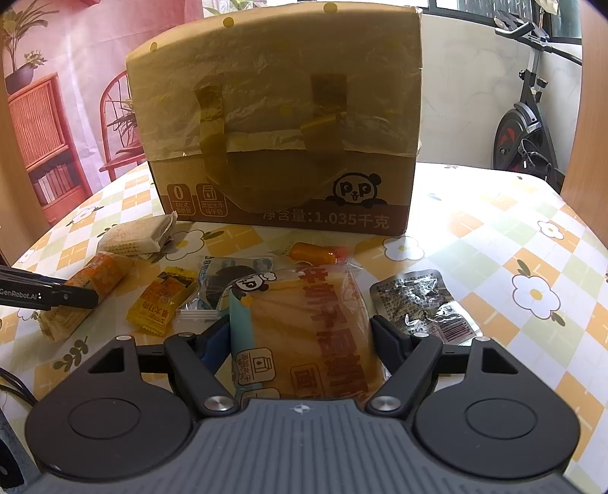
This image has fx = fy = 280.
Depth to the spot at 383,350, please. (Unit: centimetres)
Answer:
about 11.1 centimeters
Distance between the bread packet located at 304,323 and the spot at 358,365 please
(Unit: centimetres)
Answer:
about 3.0 centimeters
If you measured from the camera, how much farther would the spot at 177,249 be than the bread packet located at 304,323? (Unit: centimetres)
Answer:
about 16.3 centimeters
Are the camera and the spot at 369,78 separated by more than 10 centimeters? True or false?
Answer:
true
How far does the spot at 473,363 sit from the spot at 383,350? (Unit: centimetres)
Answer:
about 4.9 centimeters
